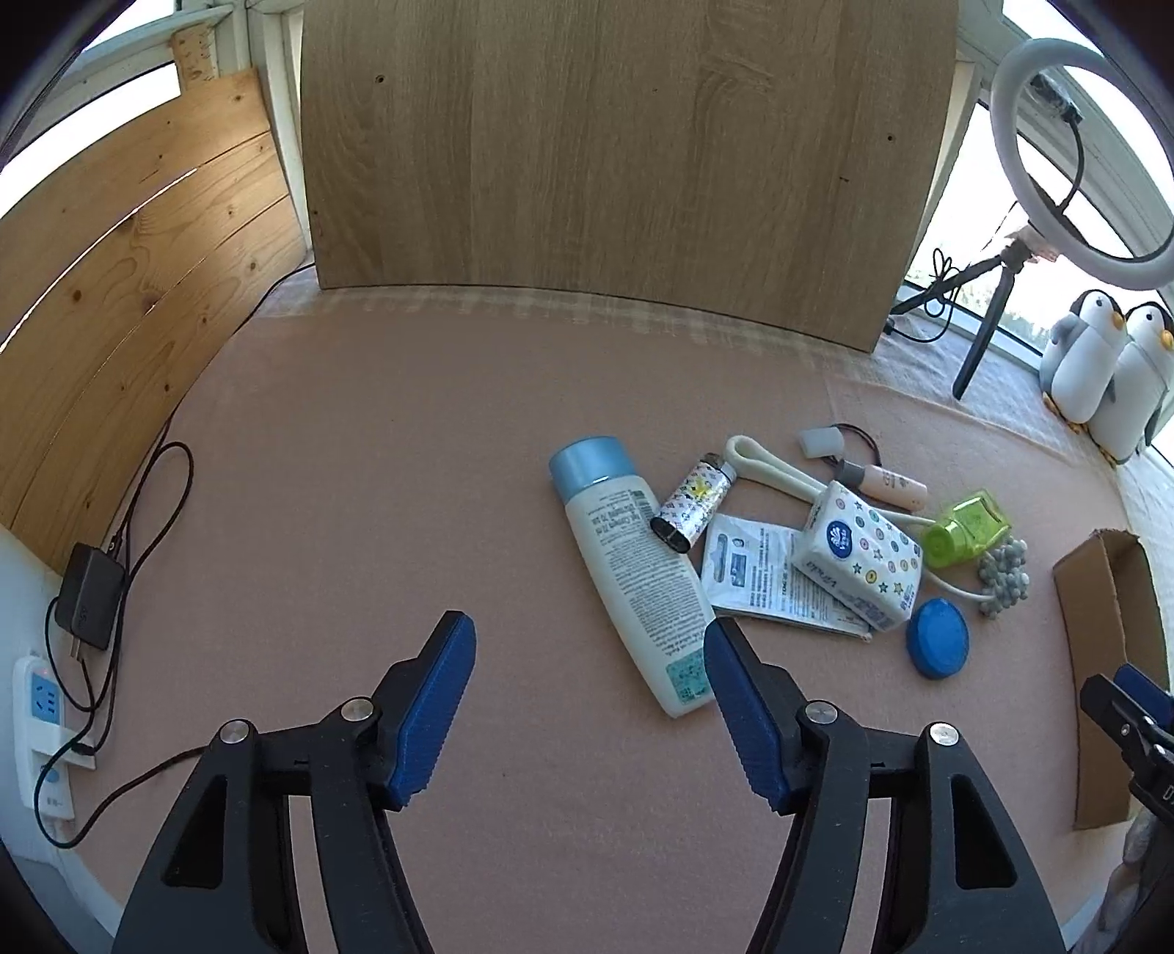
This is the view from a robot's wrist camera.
Which way would a fan aimed from the white lotion bottle located at (658, 607) at the dotted tissue pack push the air, right or left as seen by the camera? Return JSON. Answer: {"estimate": "right"}
After turning the image 90 degrees clockwise, is the white lotion bottle located at (658, 607) above or below the round blue lid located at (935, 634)? Return JSON. Answer: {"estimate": "above"}
Which side of the image centre is crowded by the dotted tissue pack, left or right? Return JSON. Answer: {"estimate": "right"}
